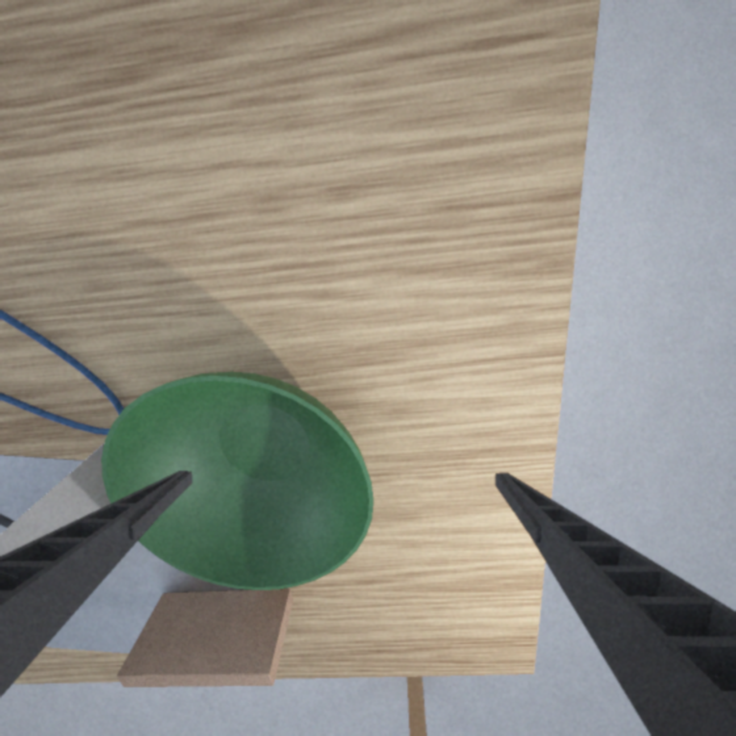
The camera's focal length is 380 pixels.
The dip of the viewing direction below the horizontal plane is 66°.
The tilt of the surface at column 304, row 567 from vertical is 16°.
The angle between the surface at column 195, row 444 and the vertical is 52°.
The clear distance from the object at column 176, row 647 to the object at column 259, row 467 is 8.3 centimetres.
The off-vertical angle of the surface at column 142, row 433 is 25°.
